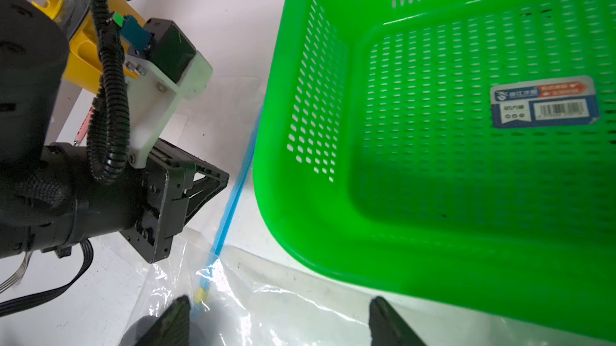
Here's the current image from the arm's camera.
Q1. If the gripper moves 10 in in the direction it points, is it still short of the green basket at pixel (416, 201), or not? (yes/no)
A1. no

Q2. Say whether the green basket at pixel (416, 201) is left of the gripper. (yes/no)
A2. no

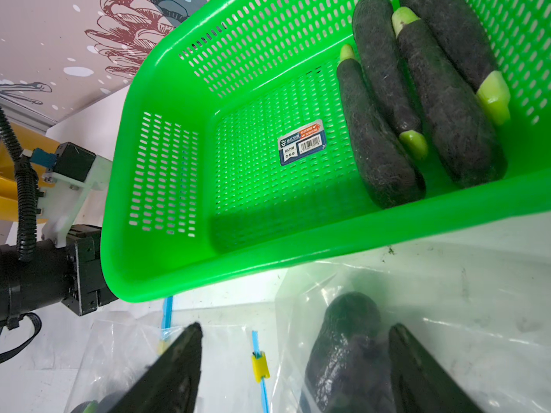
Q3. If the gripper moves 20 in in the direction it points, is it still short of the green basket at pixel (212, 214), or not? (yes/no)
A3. no

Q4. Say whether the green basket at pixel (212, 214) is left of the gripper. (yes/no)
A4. yes

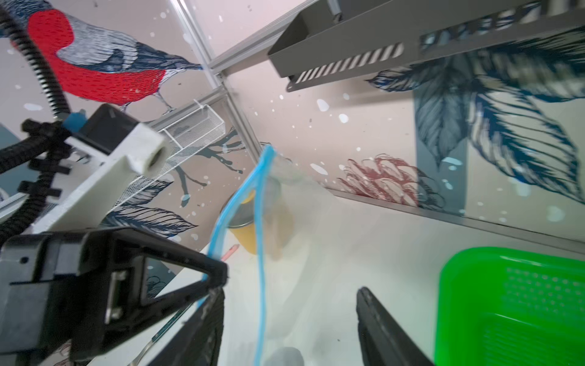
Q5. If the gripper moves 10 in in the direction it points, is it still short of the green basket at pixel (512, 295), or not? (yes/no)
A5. no

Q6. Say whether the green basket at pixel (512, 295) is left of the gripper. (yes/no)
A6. no

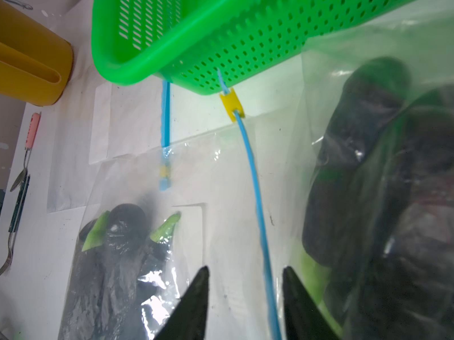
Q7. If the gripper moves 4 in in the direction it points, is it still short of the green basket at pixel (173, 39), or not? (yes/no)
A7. no

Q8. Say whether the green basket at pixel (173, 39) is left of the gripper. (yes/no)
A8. yes

